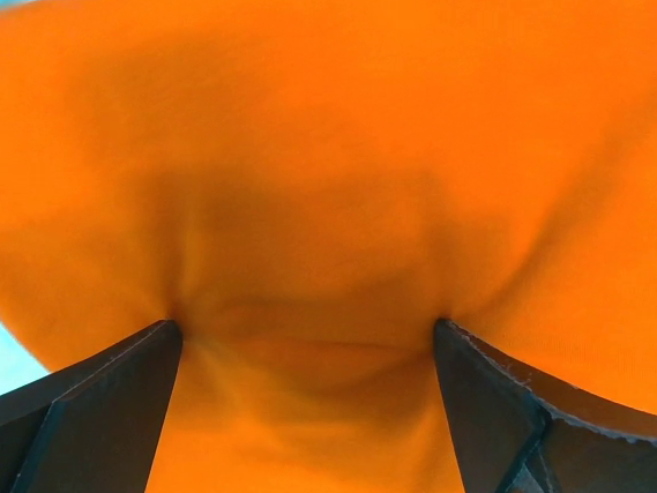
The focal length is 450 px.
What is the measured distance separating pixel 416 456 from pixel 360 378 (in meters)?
0.04

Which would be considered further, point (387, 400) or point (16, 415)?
point (387, 400)

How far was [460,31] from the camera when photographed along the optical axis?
116mm

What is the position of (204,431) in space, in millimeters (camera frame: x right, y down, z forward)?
(-44, 66, 160)

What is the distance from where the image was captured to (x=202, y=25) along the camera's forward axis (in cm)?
11.8

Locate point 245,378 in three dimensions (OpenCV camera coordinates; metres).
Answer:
(-0.028, 0.045, 0.152)

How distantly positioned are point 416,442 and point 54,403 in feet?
0.39

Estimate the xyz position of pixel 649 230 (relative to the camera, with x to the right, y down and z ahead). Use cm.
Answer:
(9.6, -0.5, 13.3)

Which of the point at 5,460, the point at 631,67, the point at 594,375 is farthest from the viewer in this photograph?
the point at 594,375

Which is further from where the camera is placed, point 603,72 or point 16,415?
point 603,72

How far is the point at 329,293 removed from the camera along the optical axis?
0.14 m

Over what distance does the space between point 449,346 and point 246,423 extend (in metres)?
0.08

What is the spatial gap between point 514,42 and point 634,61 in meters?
0.03

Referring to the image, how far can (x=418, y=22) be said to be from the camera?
0.12 metres

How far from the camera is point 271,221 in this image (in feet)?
0.44

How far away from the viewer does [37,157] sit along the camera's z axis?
132mm

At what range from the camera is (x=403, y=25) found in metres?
0.12

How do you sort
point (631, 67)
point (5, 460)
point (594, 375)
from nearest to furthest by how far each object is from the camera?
point (5, 460)
point (631, 67)
point (594, 375)

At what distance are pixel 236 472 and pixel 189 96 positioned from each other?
0.435 feet

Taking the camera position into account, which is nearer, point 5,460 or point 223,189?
point 5,460

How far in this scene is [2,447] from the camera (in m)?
0.07

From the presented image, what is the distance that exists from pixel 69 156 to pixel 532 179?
0.14 meters

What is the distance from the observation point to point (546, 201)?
0.433ft
